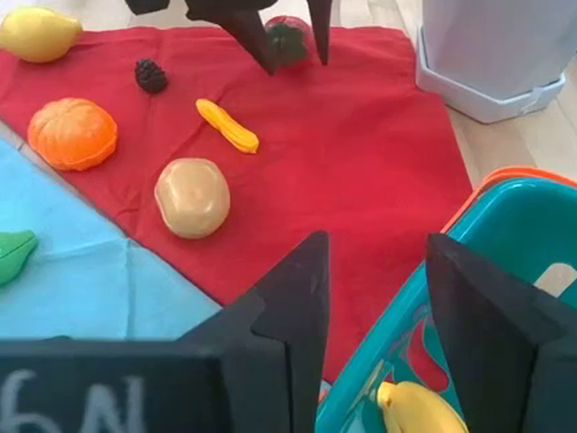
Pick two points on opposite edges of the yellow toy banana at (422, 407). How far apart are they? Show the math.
Actual size ≈ 3.3 cm
Edge pixels: (379, 407), (451, 407)
Size in pixels = 451 - 379 = 72 px
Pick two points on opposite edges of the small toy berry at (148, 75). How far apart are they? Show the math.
Actual size ≈ 2.7 cm
Edge pixels: (136, 63), (162, 89)
Size in pixels = sqrt((162 - 136)^2 + (89 - 63)^2) = 37 px
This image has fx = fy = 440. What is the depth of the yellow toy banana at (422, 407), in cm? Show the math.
Depth = focal length * actual size / size in pixels = 440 * 3.3 / 72 = 20.2 cm
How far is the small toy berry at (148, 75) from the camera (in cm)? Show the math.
Depth = focal length * actual size / size in pixels = 440 * 2.7 / 37 = 32.1 cm
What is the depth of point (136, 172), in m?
0.298
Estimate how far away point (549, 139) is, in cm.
34.6
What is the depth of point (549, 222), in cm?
20.8
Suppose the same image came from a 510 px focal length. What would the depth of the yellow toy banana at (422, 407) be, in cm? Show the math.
Depth = focal length * actual size / size in pixels = 510 * 3.3 / 72 = 23.4 cm
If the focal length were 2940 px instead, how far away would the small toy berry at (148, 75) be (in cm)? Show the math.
Depth = focal length * actual size / size in pixels = 2940 * 2.7 / 37 = 214.5 cm
